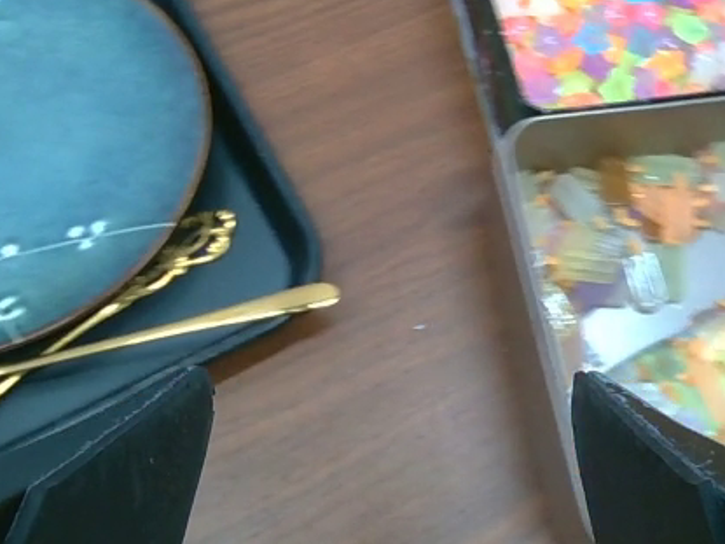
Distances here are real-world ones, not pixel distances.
[request] If I drew a straight line from pixel 507,425 to pixel 196,224, how long would it be?
[reply] 172 mm.
[request] For pixel 579,347 and pixel 676,60, whose distance to the camera is larger?
[reply] Pixel 676,60.
[request] So how far is pixel 579,347 from pixel 116,329?
[reply] 208 mm.
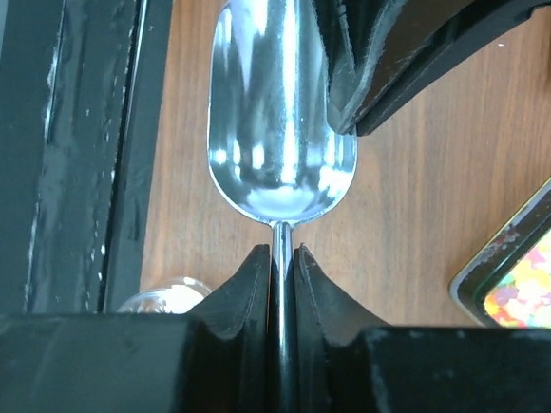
[request] If I drew a straight line from pixel 387,241 to pixel 254,52, how long would it be?
[reply] 234 mm.
[request] For pixel 254,52 and pixel 473,265, whose distance to the camera is larger?
[reply] Pixel 473,265.
[request] So how far is pixel 15,79 from pixel 473,265?
[reply] 431 mm.
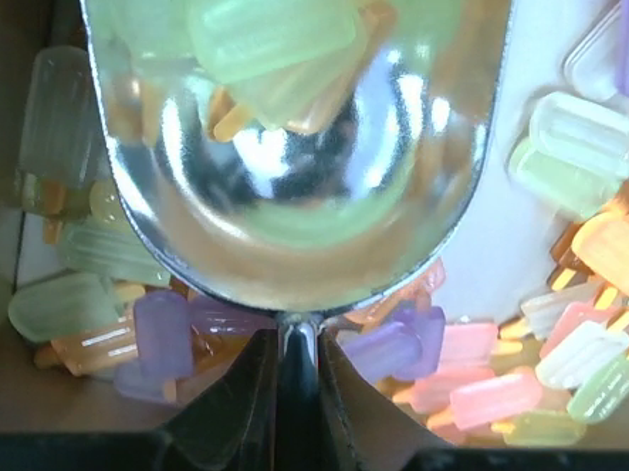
[request] If I drew a straight line from pixel 256,351 to pixel 524,40, how long would it be?
[reply] 93 mm.
[request] For pixel 172,40 and pixel 582,29, whose distance to the camera is larger?
[reply] Pixel 582,29.
[request] So how far is pixel 545,102 from pixel 119,416?
[reply] 142 mm.
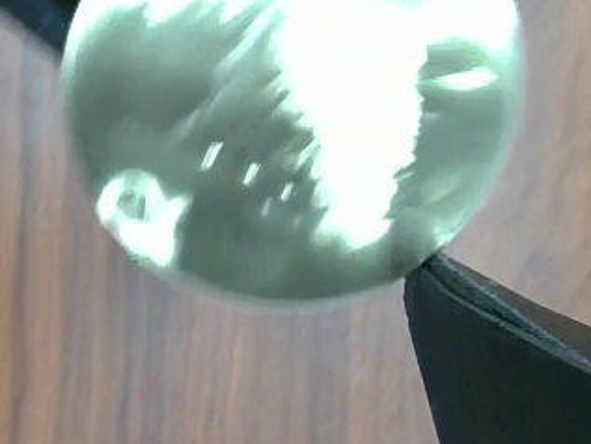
[request] If I drew a straight line from pixel 437,237 to pixel 232,23, how long would it be?
[reply] 55 mm.
[request] So how far is pixel 431,198 from pixel 506,21?
[reply] 33 mm.
